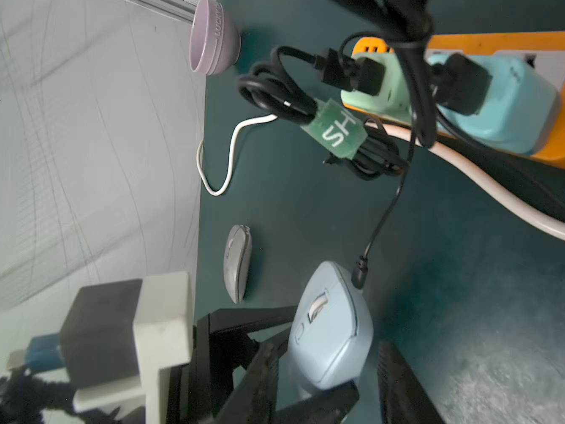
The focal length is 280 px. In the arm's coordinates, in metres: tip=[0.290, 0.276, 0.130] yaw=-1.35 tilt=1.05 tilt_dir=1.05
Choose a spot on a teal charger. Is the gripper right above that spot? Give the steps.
Teal charger: at (514, 118)
Spot straight below the gripper: (485, 313)
Offset right in the image ≈ 0.046 m
Offset up in the image ≈ 0.078 m
Image right, in the arm's axes = (cos(yaw), sin(yaw)) = (cos(-1.35), sin(-1.35)) = (0.219, -0.976)
Image up, in the arm's axes = (-sin(yaw), cos(yaw)) = (0.976, 0.219)
Move = offset right · image right + offset up · image up = 0.046 · (0.219, -0.976) + 0.078 · (0.976, 0.219) = (0.086, -0.028) m
Target = tip + move = (0.290, 0.276) + (0.086, -0.028) = (0.376, 0.248) m
Length of the move = √(0.086² + (-0.028)²) = 0.090 m
Lined up (within 0.02 m)? 0.090 ≥ 0.02, so no
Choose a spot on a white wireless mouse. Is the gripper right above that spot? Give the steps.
White wireless mouse: at (238, 242)
Spot straight below the gripper: (485, 313)
Offset right in the image ≈ -0.322 m
Offset up in the image ≈ 0.041 m
Image right, in the arm's axes = (cos(yaw), sin(yaw)) = (cos(-1.35), sin(-1.35)) = (0.219, -0.976)
Image up, in the arm's axes = (-sin(yaw), cos(yaw)) = (0.976, 0.219)
Move = offset right · image right + offset up · image up = -0.322 · (0.219, -0.976) + 0.041 · (0.976, 0.219) = (-0.031, 0.323) m
Target = tip + move = (0.290, 0.276) + (-0.031, 0.323) = (0.259, 0.599) m
Length of the move = √((-0.031)² + 0.323²) = 0.324 m
Lined up (within 0.02 m)? 0.324 ≥ 0.02, so no
